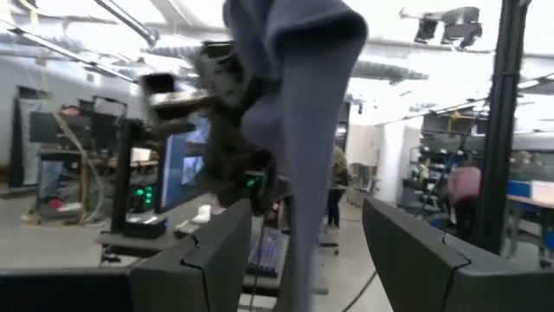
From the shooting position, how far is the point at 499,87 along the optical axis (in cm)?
51.2

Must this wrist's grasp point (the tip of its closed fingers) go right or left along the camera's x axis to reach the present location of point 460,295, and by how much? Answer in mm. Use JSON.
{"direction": "right", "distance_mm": 27}

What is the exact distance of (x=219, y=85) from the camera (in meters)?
0.23

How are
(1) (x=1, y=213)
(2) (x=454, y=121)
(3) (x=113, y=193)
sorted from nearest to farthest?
(3) (x=113, y=193) < (1) (x=1, y=213) < (2) (x=454, y=121)

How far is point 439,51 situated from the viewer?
410.6 centimetres

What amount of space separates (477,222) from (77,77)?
19.477 ft

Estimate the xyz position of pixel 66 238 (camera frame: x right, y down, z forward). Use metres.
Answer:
(-2.749, 1.033, 3.574)

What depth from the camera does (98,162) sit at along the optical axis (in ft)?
15.47

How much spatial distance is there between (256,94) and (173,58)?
4.97 metres

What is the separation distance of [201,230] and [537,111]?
5.82 m

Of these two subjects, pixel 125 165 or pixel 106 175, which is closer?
pixel 125 165

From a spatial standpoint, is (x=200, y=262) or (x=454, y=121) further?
(x=454, y=121)

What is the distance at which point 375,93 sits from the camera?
525.9cm

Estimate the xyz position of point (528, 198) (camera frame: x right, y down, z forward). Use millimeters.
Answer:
(3466, 560, 3852)

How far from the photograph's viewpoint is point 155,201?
2.897 ft

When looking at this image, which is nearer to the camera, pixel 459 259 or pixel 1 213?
pixel 459 259

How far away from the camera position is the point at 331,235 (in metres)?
4.58

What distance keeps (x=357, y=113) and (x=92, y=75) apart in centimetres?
485.1

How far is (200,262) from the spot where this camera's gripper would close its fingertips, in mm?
56

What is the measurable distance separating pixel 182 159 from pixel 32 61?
541.7 cm

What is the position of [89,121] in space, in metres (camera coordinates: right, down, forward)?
(-3.160, -0.613, 4.623)

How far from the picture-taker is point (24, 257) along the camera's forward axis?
2.98 metres

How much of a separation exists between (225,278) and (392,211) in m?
0.06

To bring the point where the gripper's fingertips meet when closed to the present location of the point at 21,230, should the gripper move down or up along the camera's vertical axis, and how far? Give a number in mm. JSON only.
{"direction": "down", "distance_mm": 933}

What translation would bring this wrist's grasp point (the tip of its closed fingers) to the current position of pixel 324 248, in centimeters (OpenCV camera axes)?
(64.1, 128.1, 394.9)

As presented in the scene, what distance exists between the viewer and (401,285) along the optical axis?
7.9 cm

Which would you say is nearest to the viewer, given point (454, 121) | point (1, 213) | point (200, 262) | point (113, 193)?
point (200, 262)
